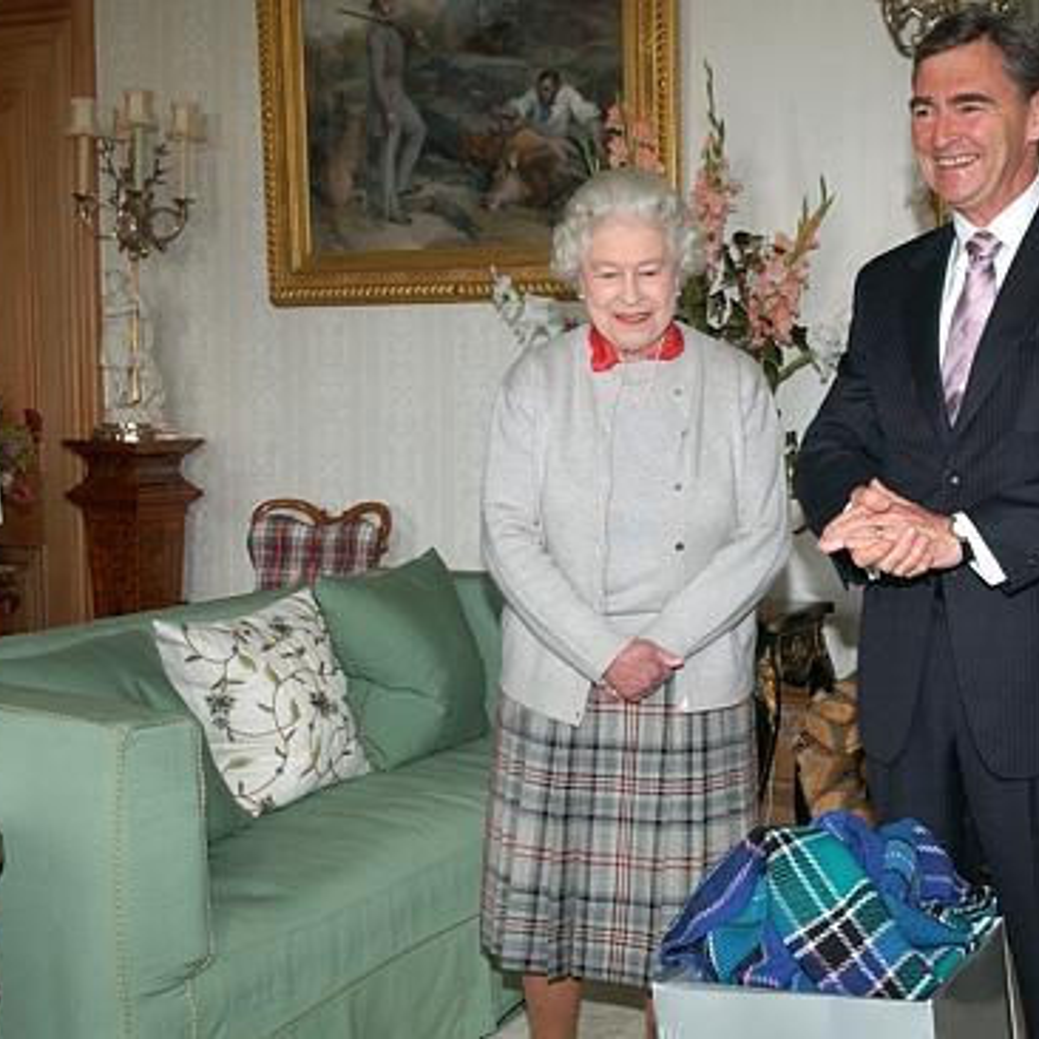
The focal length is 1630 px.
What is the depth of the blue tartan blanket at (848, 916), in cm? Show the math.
Opposite edges: (694, 891), (1000, 919)
Real size ≈ 23.4 cm
Apparent size = sqrt((1000 - 694)^2 + (919 - 891)^2) = 307 px
Distance = focal length * real size / apparent size = 1630 * 23.4 / 307 = 124.2 cm
